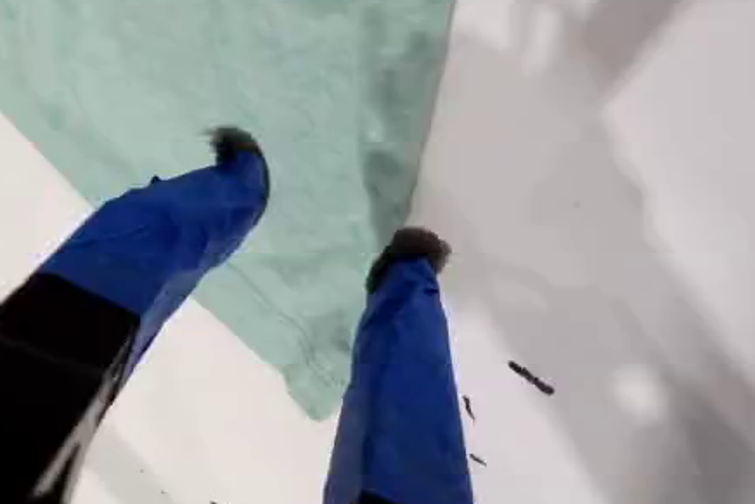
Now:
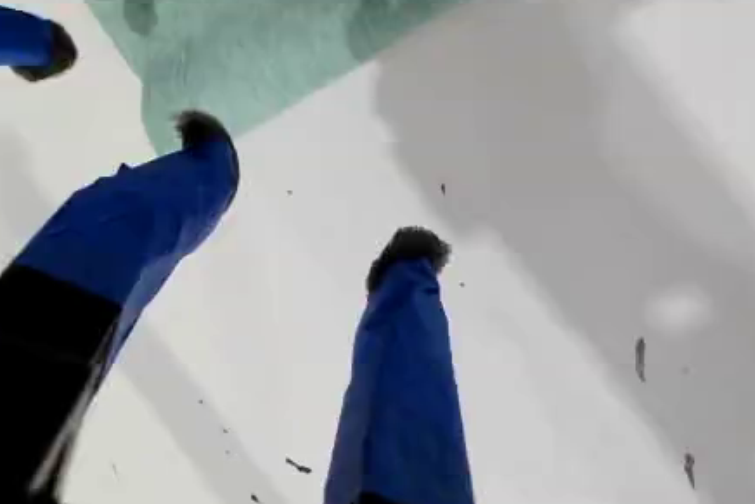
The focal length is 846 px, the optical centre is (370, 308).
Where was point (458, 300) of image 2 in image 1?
[281, 294]
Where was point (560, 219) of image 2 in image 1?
[327, 208]
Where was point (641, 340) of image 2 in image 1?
hidden
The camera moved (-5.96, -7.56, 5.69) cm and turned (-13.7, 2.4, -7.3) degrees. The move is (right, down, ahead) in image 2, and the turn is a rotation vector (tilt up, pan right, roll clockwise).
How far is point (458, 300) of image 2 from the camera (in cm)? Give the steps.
Same point in image 1: (281, 294)
Lens distortion: small
Without the rotation = (281, 294) rotated by (13.7, -2.4, 7.3) degrees = (257, 73)
Parallax in y = 73 - 300 = -227 px
Pixels from centre = 73 - 308 = -235 px
Depth = (focal length * move down - pixels from centre * move ahead) / parallax = (846 * (-7.56) - (-235) * 5.69) / (-227) = (-6395.76 - (-1337.15)) / (-227) = -5058.61 / (-227) = 22.3 cm
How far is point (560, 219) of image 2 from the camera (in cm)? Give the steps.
Same point in image 1: (327, 208)
Lens distortion: small
Without the rotation = (327, 208) rotated by (13.7, -2.4, 7.3) degrees = (315, -15)
Parallax in x = 315 - 560 = -245 px
Pixels from centre = 315 - 370 = -55 px
Depth = (focal length * move right - pixels from centre * move ahead) / parallax = (846 * (-5.96) - (-55) * 5.69) / (-245) = (-5042.16 - (-312.95)) / (-245) = -4729.21 / (-245) = 19.3 cm
